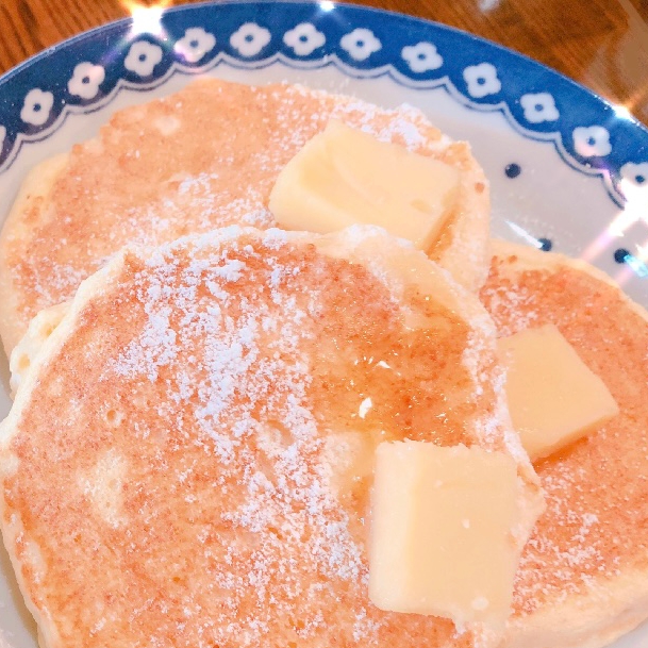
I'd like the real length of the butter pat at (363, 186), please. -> 0.037 metres or so.
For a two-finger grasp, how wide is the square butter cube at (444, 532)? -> roughly 0.027 metres
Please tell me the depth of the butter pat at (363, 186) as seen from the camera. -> Approximately 0.233 metres.
